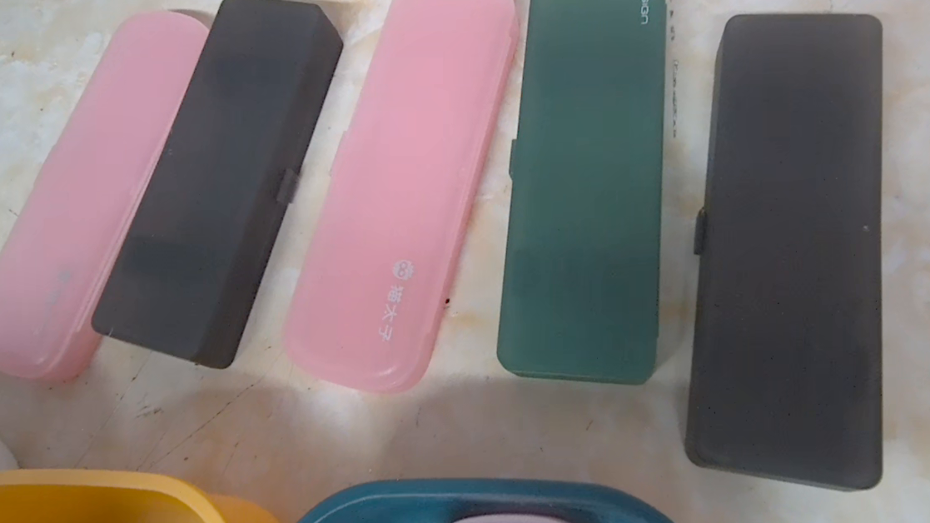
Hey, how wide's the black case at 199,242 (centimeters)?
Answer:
8.1 centimeters.
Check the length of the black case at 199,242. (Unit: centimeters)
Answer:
20.4 centimeters.
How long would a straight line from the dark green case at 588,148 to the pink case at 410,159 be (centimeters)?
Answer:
9.5 centimeters.
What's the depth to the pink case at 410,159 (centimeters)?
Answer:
30.1 centimeters.
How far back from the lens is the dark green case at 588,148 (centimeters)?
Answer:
27.5 centimeters.
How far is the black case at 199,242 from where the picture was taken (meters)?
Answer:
0.303 meters.
